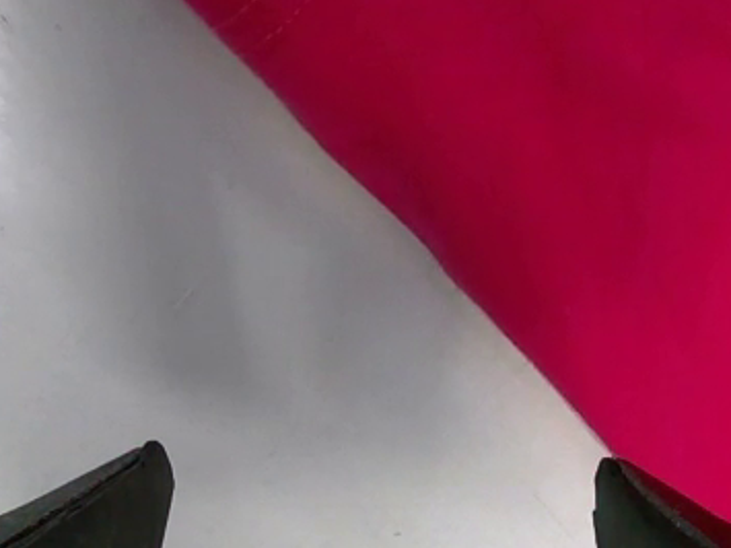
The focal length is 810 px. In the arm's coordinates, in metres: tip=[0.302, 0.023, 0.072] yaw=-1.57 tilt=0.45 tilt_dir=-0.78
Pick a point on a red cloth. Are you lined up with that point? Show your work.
Red cloth: at (727, 134)
Spot straight below the gripper: (305, 314)
Gap right in the image ~ 0.110 m
Gap up in the image ~ 0.039 m
Image right, in the arm's axes = (cos(yaw), sin(yaw)) = (cos(-1.57), sin(-1.57)) = (0.001, -1.000)
Image up, in the arm's axes = (-sin(yaw), cos(yaw)) = (1.000, 0.001)
Move = gap right * image right + gap up * image up = 0.110 * (0.001, -1.000) + 0.039 * (1.000, 0.001) = (0.039, -0.110) m
Target = tip + move = (0.302, 0.023) + (0.039, -0.110) = (0.341, -0.087) m
Length of the move = sqrt(0.039**2 + (-0.110)**2) = 0.117 m
Lined up (within 0.02 m)? 0.117 >= 0.02, so no
